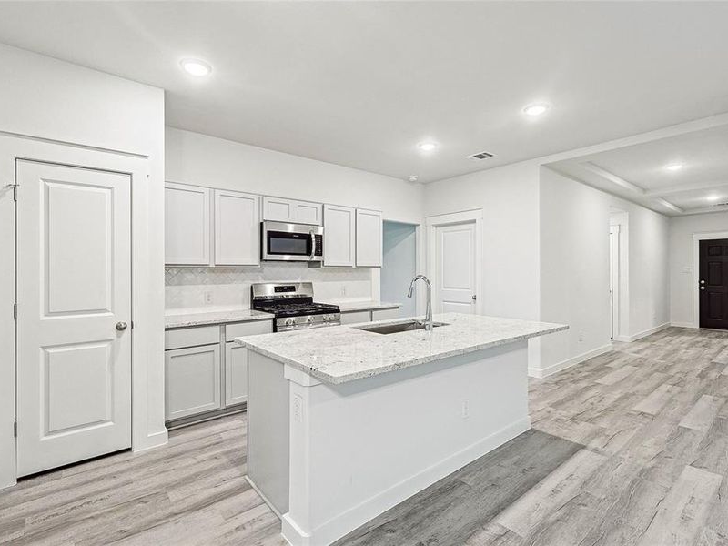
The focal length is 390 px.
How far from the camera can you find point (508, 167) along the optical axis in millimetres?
5002

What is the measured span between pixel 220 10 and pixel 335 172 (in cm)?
296

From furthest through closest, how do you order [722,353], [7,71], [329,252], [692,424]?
1. [722,353]
2. [329,252]
3. [692,424]
4. [7,71]

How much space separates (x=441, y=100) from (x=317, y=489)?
9.48 ft

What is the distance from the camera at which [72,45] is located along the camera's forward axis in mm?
2430

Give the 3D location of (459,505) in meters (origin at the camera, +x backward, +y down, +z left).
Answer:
(-2.18, 1.31, -0.54)

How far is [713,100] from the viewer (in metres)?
3.08

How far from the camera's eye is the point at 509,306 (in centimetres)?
495

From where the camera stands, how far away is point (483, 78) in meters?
2.78

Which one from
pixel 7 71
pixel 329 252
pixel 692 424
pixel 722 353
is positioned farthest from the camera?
pixel 722 353

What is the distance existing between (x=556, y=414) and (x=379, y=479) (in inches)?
86.1

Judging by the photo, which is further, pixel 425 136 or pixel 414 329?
pixel 425 136

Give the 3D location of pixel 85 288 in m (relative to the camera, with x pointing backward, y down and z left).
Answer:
(-2.67, 0.11, 1.90)

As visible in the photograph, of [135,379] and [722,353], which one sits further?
[722,353]

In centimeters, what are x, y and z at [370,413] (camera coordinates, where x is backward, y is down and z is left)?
(-206, 75, -4)

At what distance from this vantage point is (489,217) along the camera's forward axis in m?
5.21

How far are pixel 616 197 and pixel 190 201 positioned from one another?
657 centimetres

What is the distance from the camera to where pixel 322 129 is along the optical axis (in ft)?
12.5

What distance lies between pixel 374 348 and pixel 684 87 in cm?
306

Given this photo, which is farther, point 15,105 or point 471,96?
point 471,96

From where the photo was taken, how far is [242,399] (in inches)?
142

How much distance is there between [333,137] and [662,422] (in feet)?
13.3

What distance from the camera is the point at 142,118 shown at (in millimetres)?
2889
